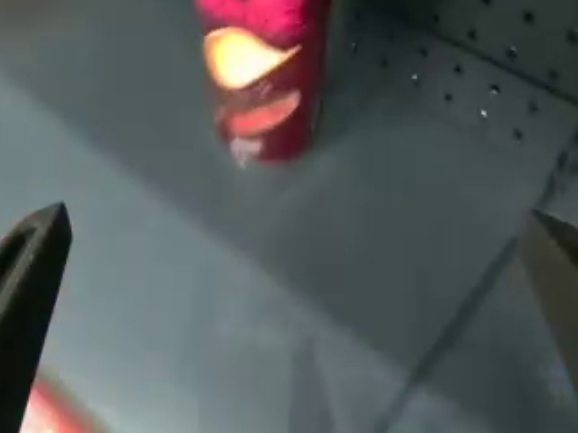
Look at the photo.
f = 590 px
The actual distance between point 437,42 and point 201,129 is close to 17 centimetres.
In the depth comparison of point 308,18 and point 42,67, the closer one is point 308,18.
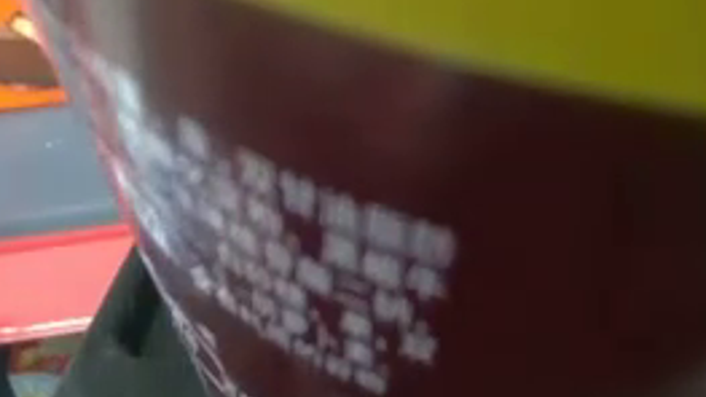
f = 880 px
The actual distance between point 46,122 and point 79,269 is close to 8 centimetres.
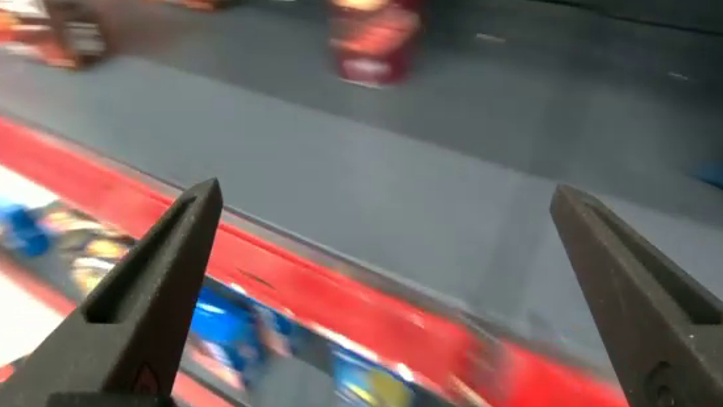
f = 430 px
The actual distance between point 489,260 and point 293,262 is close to 12 centimetres.
